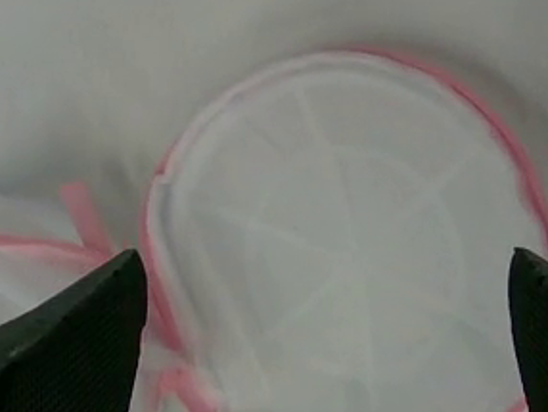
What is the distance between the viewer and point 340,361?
11.77 inches

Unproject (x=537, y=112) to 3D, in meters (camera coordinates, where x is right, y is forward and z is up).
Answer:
(0.090, 0.247, 0.032)

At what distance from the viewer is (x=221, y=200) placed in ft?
1.040

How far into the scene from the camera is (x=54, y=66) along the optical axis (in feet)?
1.162

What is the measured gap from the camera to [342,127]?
0.285m

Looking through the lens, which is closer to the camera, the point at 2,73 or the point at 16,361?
the point at 16,361

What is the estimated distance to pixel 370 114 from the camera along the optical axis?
278 millimetres

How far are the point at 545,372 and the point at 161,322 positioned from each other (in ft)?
0.787

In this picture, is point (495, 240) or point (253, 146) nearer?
point (495, 240)

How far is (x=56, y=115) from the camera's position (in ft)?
1.172

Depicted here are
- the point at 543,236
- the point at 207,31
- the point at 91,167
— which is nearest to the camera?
the point at 543,236

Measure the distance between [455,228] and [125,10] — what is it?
0.564ft

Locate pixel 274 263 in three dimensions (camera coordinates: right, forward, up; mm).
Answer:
(1, 308, -23)

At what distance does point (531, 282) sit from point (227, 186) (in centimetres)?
19.6

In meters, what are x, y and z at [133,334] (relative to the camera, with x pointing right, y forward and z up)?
(-0.026, 0.142, -0.023)

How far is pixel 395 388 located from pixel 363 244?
0.185 ft

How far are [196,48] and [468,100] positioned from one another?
118 millimetres

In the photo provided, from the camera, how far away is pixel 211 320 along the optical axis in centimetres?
32.8

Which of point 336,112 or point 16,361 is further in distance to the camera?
point 336,112

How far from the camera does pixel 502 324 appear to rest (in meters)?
0.263

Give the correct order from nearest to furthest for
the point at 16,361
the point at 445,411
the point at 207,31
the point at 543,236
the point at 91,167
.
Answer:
the point at 16,361
the point at 543,236
the point at 445,411
the point at 207,31
the point at 91,167

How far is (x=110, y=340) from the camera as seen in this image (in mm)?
128

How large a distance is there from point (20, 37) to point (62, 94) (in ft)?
0.124
